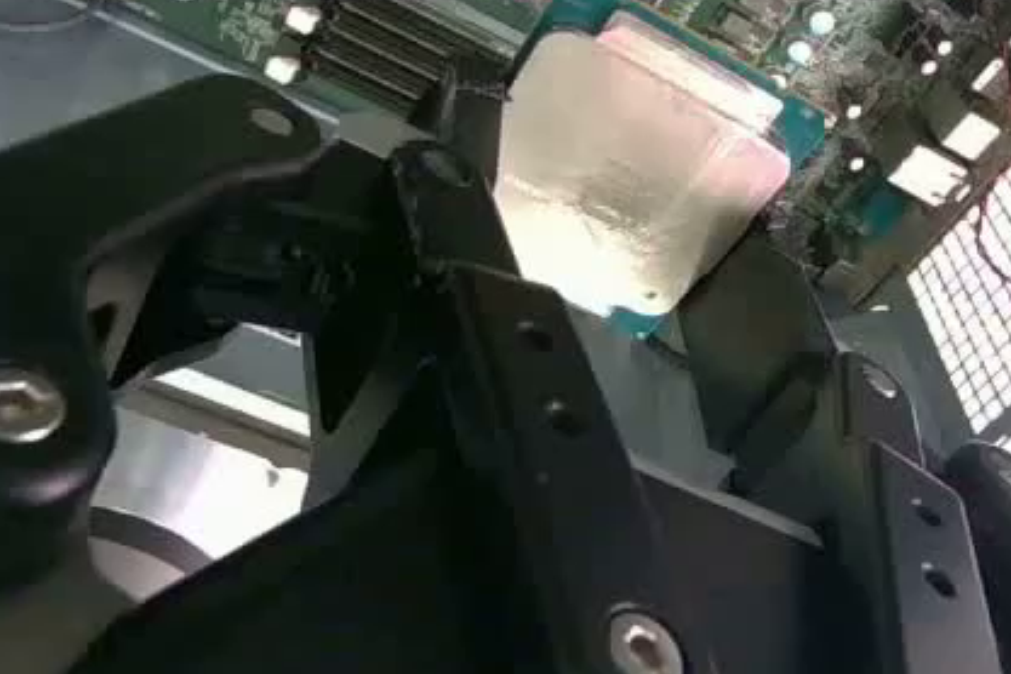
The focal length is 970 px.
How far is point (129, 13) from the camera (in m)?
0.328
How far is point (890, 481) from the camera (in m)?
0.094
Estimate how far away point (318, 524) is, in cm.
6.9
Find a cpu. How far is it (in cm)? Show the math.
Position in the image: (638, 175)
Edge pixels: (506, 90), (741, 234)
Size in pixels = √((741 - 506)² + (234 - 90)²) = 276 px
Real size ≈ 4.3 cm
Depth = focal length × real size / size in pixels = 970 × 4.3 / 276 = 15.1 cm
